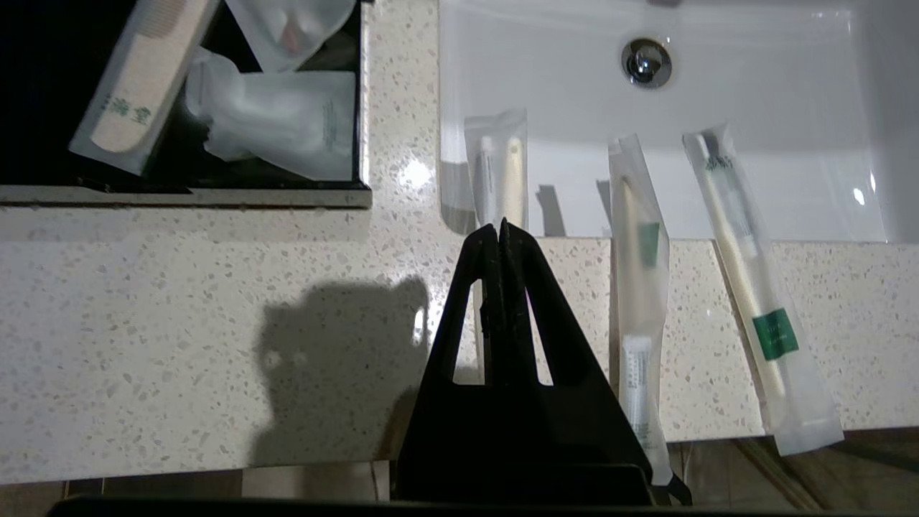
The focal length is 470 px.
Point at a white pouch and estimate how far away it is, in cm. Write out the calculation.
Location: (802, 417)
Opposite edges: (692, 133), (813, 449)
Span in pixels = sqrt((813 - 692)**2 + (449 - 133)**2) = 338 px
True span ~ 21.7 cm
Distance from the camera = focal length * true span / span in pixels = 470 * 21.7 / 338 = 30.2 cm
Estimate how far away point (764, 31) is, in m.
0.517
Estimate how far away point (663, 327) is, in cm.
28.0
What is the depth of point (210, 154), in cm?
24.9
